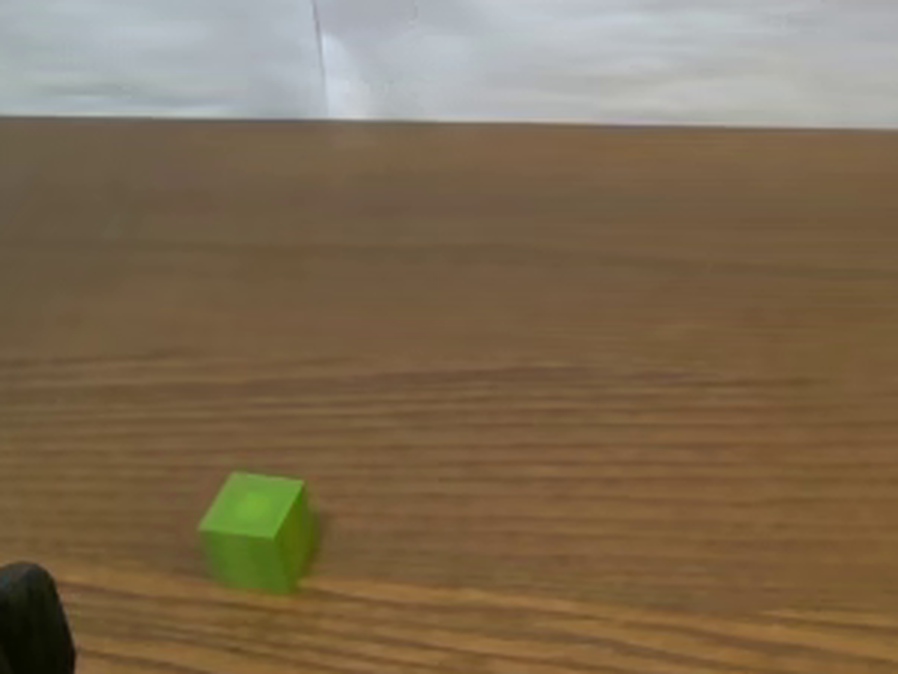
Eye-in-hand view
true width of the green cube at pixel x=258, y=526 ... 3.9 cm
the green cube at pixel x=258, y=526 distance to camera ... 31.4 cm
